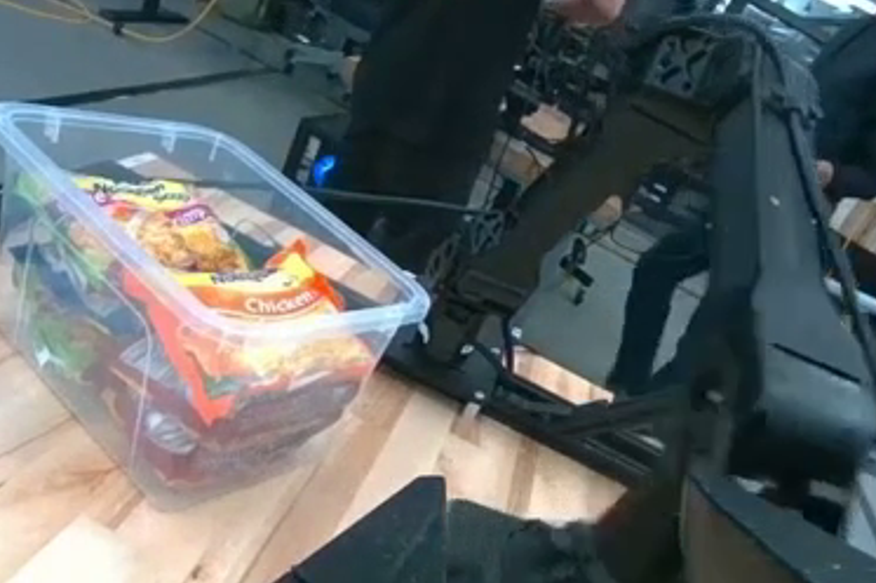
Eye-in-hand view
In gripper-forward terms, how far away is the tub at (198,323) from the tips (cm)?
26.8 cm.
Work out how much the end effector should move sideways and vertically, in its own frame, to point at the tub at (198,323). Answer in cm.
Left 16.5 cm, down 4.8 cm.
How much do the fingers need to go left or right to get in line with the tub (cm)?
Left 16.5 cm.
